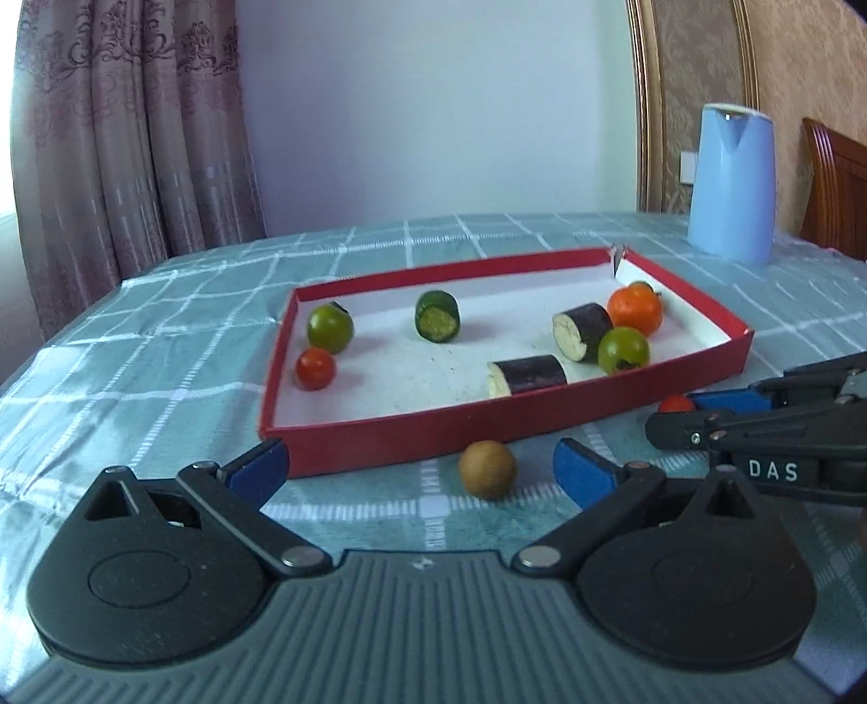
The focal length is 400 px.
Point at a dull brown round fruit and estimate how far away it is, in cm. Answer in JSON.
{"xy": [486, 465], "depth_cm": 16.6}
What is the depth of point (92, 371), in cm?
29.4
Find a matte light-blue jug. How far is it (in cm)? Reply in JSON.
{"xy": [732, 208], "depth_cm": 42.6}
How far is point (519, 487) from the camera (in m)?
0.174
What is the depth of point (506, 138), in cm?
104.6
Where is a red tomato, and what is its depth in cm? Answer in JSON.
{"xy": [314, 367], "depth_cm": 24.6}
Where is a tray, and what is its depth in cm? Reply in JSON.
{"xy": [405, 397], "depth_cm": 24.2}
